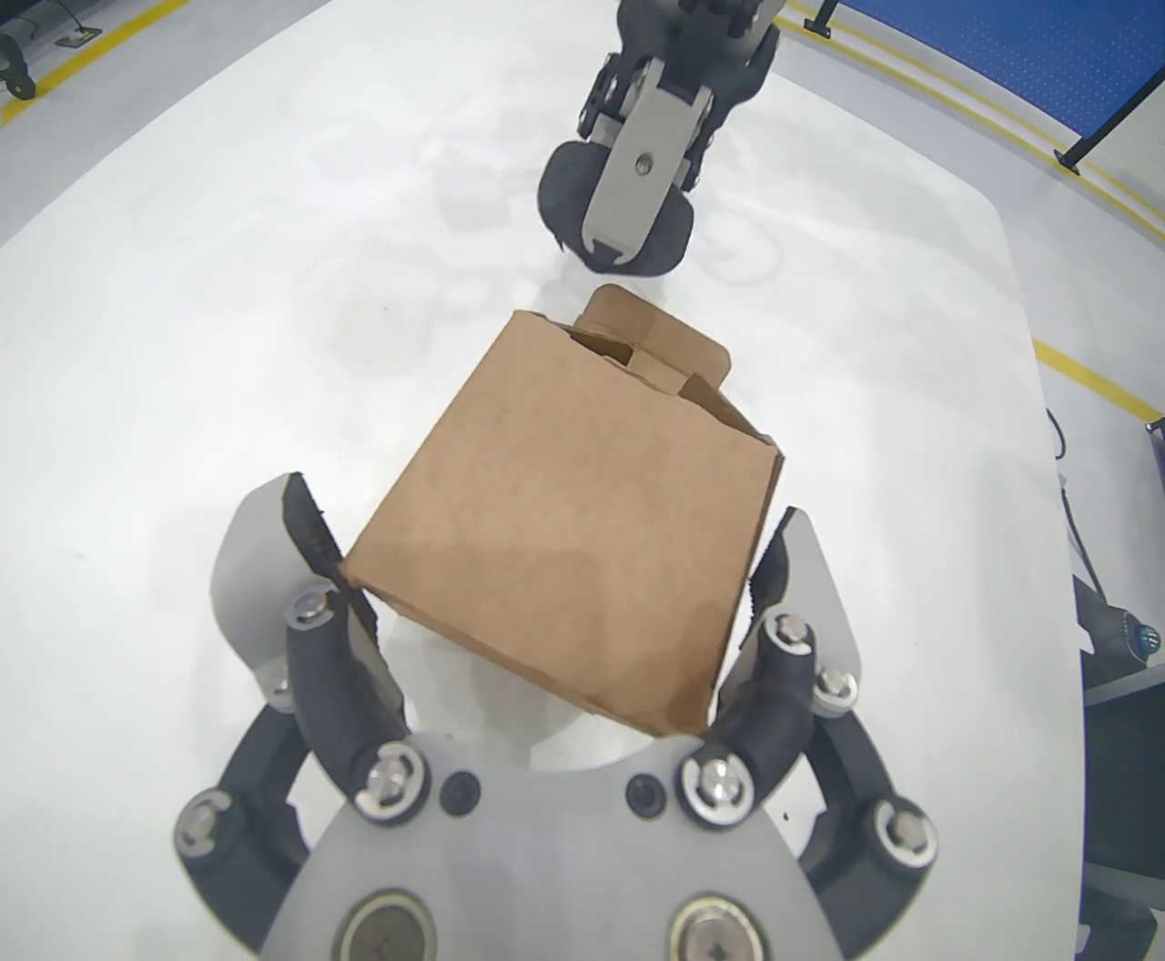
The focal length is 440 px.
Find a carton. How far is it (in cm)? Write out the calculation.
Pixel: (572, 525)
Opposite edges: (443, 416), (746, 572)
Size in pixels = √((746 − 443)² + (572 − 416)²) = 341 px
Actual size ≈ 7.9 cm
Depth = focal length × actual size / size in pixels = 440 × 7.9 / 341 = 10.2 cm
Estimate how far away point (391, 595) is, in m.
0.084
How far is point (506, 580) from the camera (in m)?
0.087
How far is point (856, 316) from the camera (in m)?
0.273
